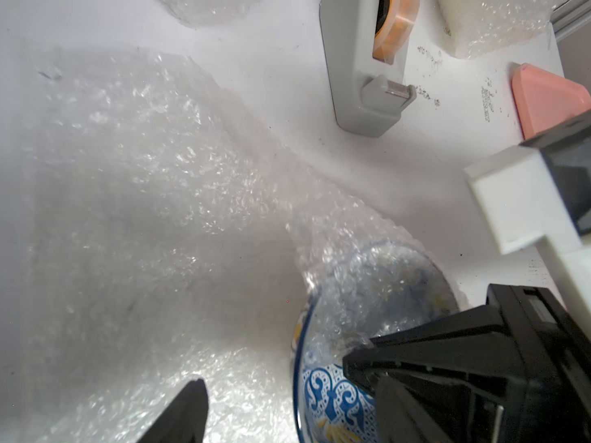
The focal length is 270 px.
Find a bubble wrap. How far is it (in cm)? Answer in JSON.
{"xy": [488, 24], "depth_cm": 25.9}
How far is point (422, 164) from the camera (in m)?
0.263
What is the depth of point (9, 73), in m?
0.130
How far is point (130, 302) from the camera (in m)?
0.138
